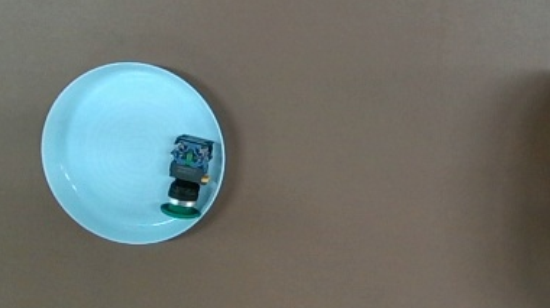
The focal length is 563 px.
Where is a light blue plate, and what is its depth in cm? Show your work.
Location: (116, 147)
Edge pixels: (41, 152), (225, 152)
Size in pixels = 225 - 41 = 184 px
True size ≈ 18.6 cm
Depth = focal length · true size / size in pixels = 563 · 18.6 / 184 = 56.9 cm
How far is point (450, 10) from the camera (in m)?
0.543
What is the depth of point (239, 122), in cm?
56.5
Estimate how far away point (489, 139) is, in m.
0.558
